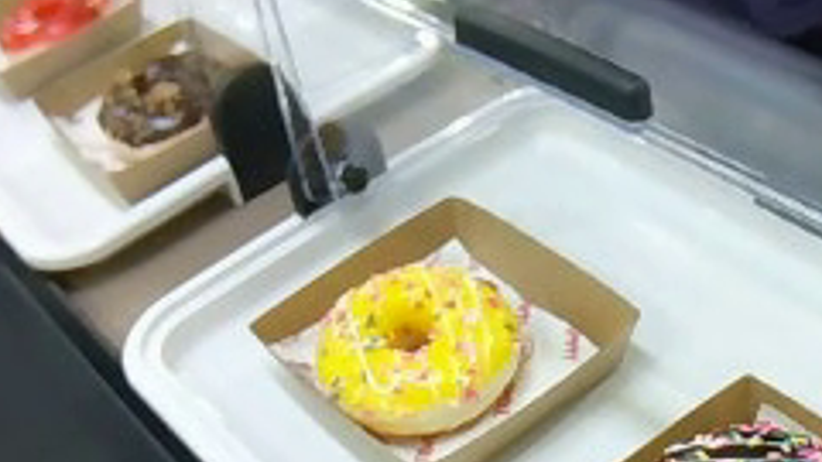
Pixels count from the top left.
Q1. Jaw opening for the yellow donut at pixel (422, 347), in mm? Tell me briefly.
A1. The breadth of the yellow donut at pixel (422, 347) is about 92 mm.

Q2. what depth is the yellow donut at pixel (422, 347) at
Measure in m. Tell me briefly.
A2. The range from the camera to the yellow donut at pixel (422, 347) is 0.56 m.

